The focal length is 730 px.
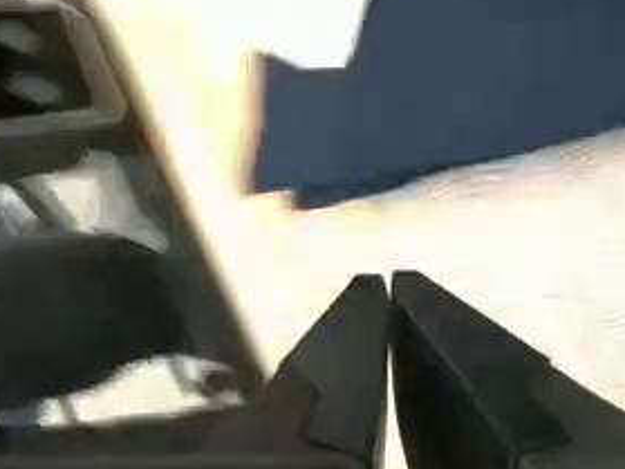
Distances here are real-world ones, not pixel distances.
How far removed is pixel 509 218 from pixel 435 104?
2.7 cm

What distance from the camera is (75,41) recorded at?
210mm

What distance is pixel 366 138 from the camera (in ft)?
0.52

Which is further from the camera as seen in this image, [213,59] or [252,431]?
[213,59]

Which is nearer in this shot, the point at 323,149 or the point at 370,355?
the point at 370,355

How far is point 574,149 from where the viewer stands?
127mm

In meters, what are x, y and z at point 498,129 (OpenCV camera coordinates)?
(0.035, -0.020, 0.136)

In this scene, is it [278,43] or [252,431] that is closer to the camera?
[252,431]

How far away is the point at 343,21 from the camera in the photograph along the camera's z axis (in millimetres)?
154

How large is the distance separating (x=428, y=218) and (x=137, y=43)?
0.367 feet

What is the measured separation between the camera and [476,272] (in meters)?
0.15

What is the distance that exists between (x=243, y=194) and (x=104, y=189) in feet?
0.20

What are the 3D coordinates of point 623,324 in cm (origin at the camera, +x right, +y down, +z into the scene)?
(5.4, 1.5, 12.8)

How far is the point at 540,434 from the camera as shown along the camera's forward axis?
0.06 metres

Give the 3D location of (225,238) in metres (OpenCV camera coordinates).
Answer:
(-0.024, 0.001, 0.203)

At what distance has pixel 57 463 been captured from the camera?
0.119 ft

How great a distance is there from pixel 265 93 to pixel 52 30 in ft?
0.25

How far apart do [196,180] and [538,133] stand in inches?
4.18

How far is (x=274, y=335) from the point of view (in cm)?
19.6

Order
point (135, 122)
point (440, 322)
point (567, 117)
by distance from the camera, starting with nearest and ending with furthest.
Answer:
1. point (440, 322)
2. point (567, 117)
3. point (135, 122)

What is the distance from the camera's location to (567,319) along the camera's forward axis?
135 millimetres

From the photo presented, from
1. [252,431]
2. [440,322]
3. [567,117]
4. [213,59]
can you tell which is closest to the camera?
[252,431]

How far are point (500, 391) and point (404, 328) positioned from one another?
0.070 feet
